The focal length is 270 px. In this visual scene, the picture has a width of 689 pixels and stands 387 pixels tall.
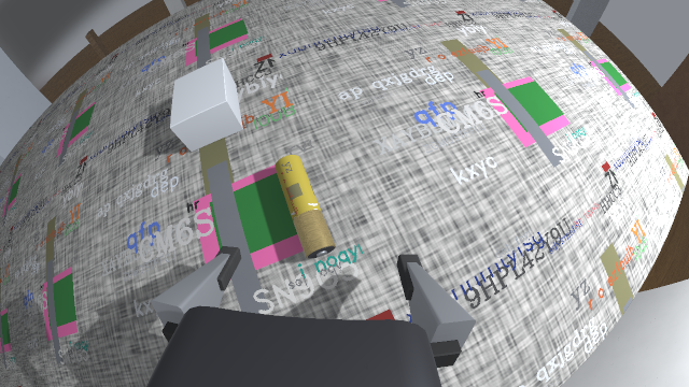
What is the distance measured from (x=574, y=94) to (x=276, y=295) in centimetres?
35.4

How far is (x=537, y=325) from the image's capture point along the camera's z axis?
12.8cm

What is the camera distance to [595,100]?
205 millimetres

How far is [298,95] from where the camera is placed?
8.42 inches

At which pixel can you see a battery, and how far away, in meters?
(304, 208), 0.152 meters

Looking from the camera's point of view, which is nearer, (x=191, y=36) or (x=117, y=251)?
(x=117, y=251)

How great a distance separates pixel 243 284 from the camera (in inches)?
6.00

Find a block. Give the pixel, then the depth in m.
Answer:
(205, 105), 0.170 m

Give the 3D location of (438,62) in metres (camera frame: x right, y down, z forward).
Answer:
(0.091, -0.126, 0.225)

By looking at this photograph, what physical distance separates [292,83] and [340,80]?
0.142 feet

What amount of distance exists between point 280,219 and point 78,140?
341 millimetres

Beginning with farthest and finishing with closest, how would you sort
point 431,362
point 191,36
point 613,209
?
point 191,36 → point 613,209 → point 431,362

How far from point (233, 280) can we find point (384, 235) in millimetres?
100

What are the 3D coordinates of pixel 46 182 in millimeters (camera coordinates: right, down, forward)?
(-424, -16, 208)

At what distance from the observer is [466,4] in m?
0.282

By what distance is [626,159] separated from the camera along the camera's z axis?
6.75 inches

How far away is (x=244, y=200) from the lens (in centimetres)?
17.6

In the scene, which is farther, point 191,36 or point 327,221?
point 191,36

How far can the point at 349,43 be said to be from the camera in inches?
9.52
